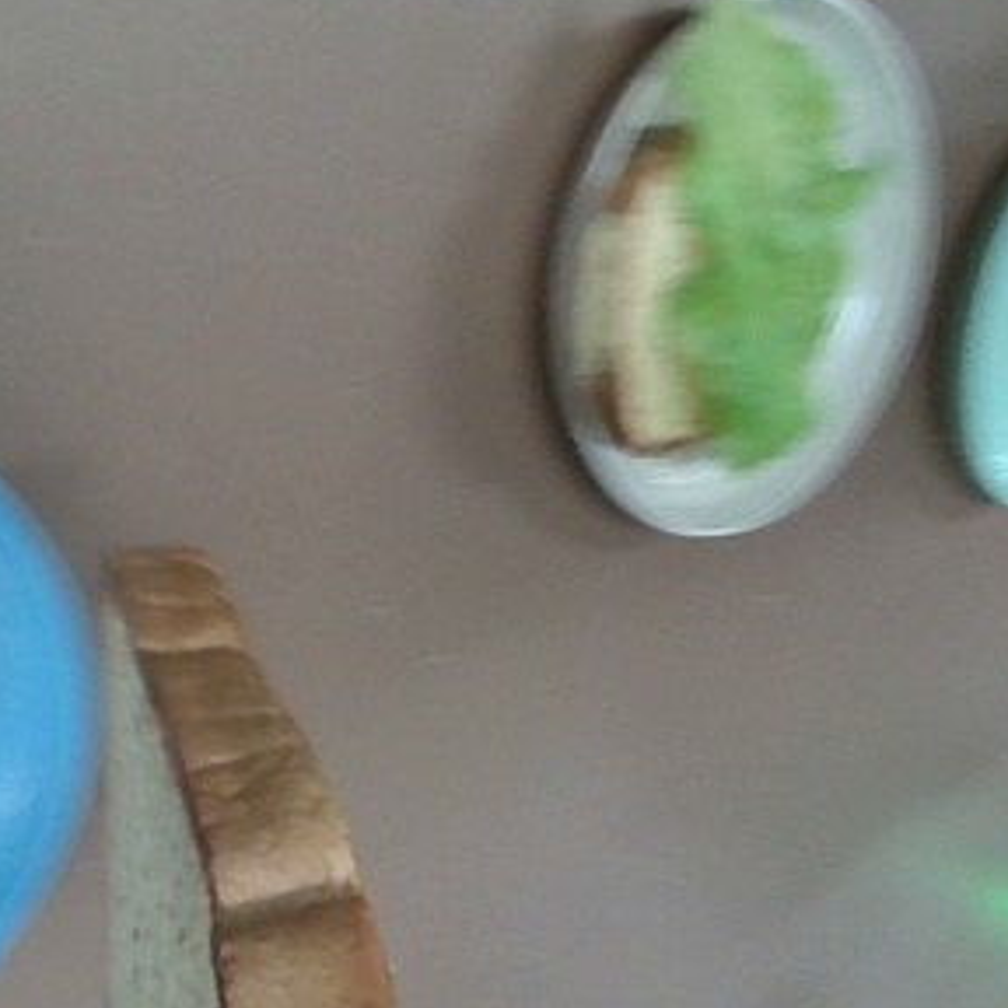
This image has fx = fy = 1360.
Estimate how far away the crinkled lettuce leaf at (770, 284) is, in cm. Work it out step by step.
True size ≈ 14.8 cm
Opposite edges: (768, 457), (774, 26)
Size in pixels = sqrt((774 - 768)^2 + (457 - 26)^2) = 431 px
Depth = focal length * true size / size in pixels = 1360 * 14.8 / 431 = 46.7 cm
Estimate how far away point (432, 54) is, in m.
0.413
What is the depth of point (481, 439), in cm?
48.0
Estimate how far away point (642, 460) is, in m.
0.517
